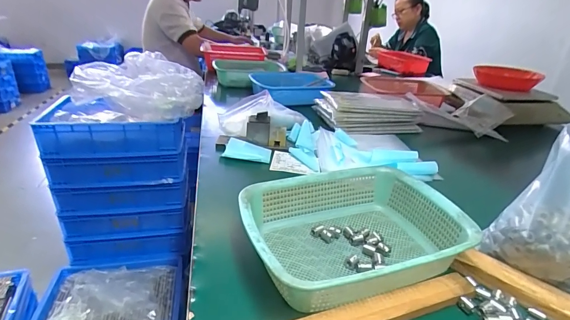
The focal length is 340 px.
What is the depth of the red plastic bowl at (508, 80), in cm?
115.2
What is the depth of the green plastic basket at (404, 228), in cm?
48.7
